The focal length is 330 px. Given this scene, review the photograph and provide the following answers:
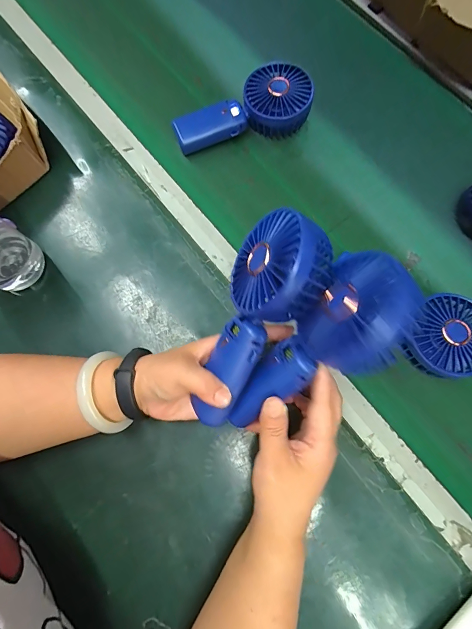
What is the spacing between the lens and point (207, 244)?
0.400m

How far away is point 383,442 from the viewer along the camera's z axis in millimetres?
347

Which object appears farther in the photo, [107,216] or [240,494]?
[107,216]

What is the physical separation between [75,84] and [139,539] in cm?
56.1

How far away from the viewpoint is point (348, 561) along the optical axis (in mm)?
319

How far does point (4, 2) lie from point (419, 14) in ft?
1.934

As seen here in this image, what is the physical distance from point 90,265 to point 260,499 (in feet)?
1.014

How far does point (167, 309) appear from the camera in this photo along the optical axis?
1.245ft

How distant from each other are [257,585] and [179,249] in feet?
1.075

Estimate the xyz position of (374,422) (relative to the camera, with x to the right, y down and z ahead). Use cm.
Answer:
(14.8, 11.5, 35.3)

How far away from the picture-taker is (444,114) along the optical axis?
0.472m

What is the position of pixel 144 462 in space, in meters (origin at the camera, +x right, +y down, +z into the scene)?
(-0.094, 0.152, 0.341)

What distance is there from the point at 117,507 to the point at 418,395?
359mm

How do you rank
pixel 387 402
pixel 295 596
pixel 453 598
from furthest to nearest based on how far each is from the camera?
pixel 387 402
pixel 453 598
pixel 295 596

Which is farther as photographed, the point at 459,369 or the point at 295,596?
the point at 459,369

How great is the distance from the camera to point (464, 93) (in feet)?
1.544

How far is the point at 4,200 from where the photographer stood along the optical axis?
15.31 inches

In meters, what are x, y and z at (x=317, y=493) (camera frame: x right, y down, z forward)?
(0.064, 0.140, 0.261)

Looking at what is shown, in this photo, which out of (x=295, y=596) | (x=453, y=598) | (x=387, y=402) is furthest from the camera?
(x=387, y=402)

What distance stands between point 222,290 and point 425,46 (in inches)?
18.16

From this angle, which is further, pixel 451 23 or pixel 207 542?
pixel 451 23

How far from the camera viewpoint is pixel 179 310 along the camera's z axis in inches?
14.94

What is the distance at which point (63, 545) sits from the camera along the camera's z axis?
0.322 meters
